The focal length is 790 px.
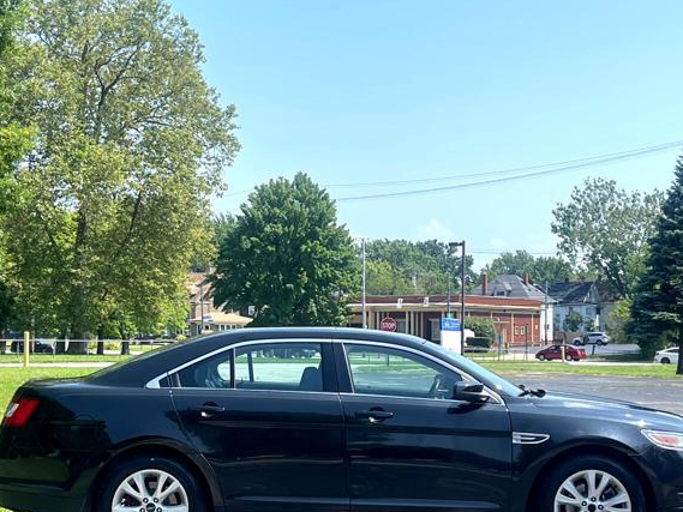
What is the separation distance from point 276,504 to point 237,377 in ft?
3.12

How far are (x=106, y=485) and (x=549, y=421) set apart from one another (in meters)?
3.15

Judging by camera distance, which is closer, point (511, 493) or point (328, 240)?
point (511, 493)

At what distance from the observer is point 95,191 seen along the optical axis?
1612 inches

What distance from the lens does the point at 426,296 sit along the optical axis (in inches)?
2997

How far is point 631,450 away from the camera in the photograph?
5599 mm

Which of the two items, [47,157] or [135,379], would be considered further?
[47,157]

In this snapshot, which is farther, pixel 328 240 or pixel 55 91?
pixel 328 240

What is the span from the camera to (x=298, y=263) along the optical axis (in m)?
63.4

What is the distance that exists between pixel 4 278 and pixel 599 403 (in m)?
40.3

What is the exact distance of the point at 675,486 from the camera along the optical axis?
5.60 m

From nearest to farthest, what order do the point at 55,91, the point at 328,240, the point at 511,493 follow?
the point at 511,493
the point at 55,91
the point at 328,240

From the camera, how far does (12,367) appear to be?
28.2m

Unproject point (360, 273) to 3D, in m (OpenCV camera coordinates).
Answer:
(1.58, 1.48, 64.85)

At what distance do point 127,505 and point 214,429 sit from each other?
0.80 meters

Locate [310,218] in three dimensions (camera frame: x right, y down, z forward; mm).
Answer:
(-2544, -3030, 64448)

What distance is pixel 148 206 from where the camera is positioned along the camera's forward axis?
4390 centimetres

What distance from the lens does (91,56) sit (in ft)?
148

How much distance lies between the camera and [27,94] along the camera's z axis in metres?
39.1

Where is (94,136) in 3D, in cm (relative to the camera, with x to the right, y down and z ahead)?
(-1392, -675, 4467)

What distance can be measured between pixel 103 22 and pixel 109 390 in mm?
42283

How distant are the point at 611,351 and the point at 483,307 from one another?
13.1 m

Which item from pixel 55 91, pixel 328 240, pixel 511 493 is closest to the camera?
pixel 511 493
